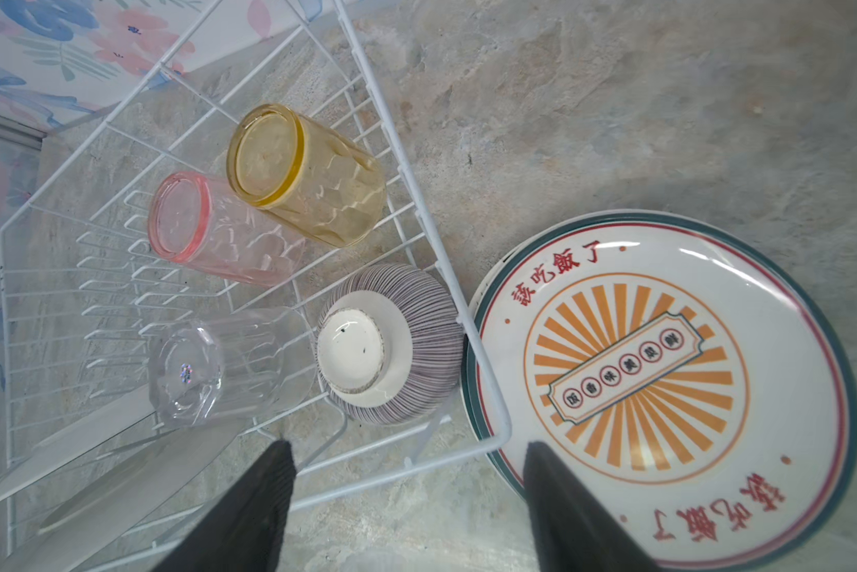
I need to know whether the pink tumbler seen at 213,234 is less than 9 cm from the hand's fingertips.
no
